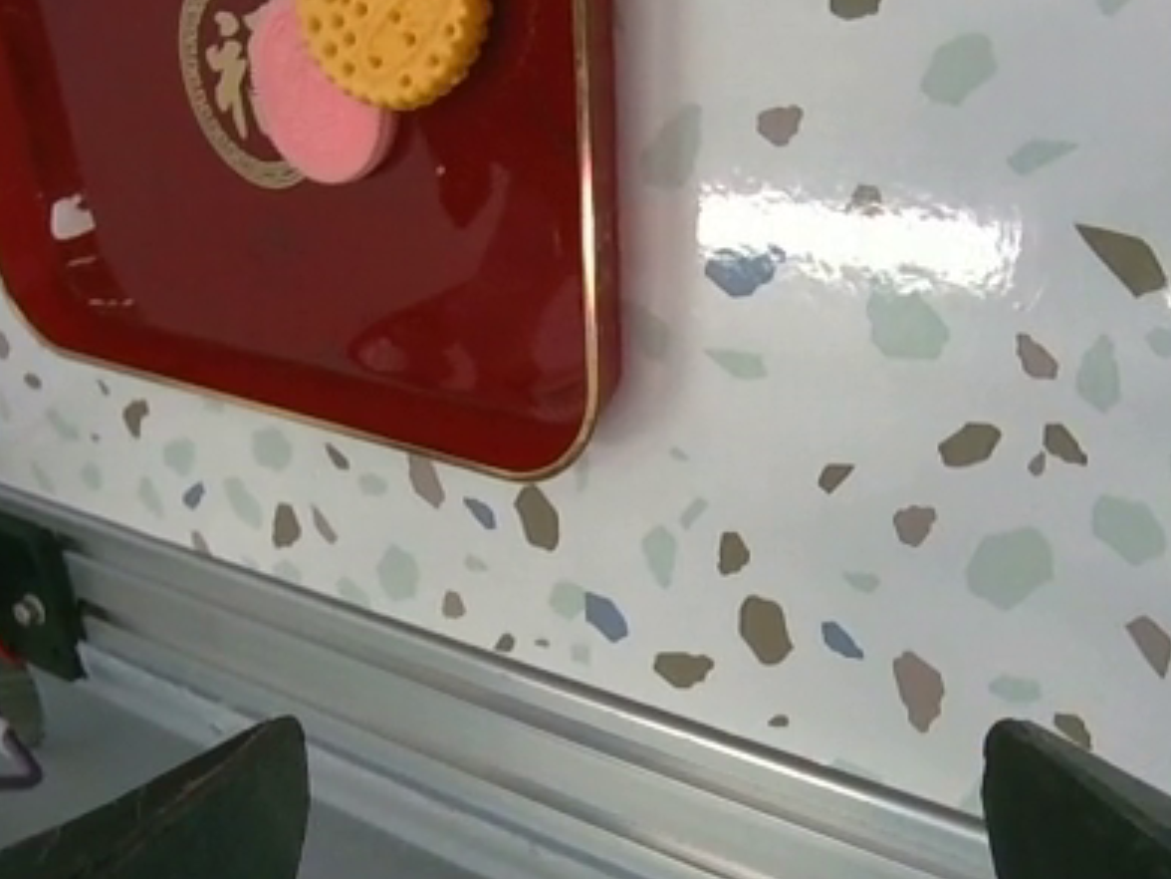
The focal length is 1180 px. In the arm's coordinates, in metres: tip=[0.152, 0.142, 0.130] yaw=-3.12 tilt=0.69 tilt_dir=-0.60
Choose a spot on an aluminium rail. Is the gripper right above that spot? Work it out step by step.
Aluminium rail: at (661, 769)
Where the gripper would land: (983, 451)
Error right in the image ~ -0.078 m
Error up in the image ~ -0.112 m
Image right, in the arm's axes = (cos(yaw), sin(yaw)) = (cos(-3.12), sin(-3.12)) = (-1.000, -0.022)
Image up, in the arm's axes = (-sin(yaw), cos(yaw)) = (0.022, -1.000)
Move = error right * image right + error up * image up = -0.078 * (-1.000, -0.022) + (-0.112) * (0.022, -1.000) = (0.076, 0.114) m
New position = tip + move = (0.152, 0.142) + (0.076, 0.114) = (0.228, 0.256) m
Length of the move = sqrt(0.076**2 + 0.114**2) = 0.137 m
Lined up (within 0.02 m)? 0.137 >= 0.02, so no
